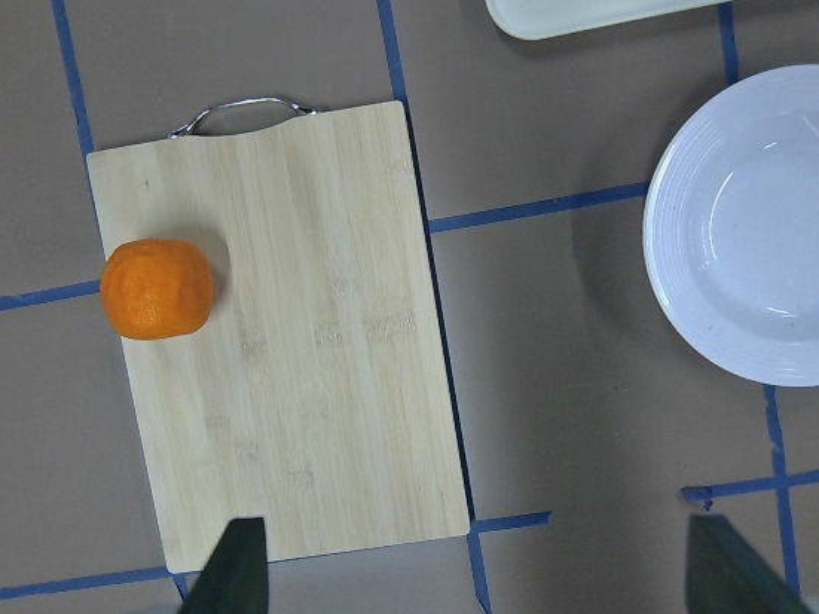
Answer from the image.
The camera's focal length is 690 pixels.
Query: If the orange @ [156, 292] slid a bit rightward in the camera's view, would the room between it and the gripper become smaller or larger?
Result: Smaller.
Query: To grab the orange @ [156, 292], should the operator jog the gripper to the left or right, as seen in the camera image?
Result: Left.
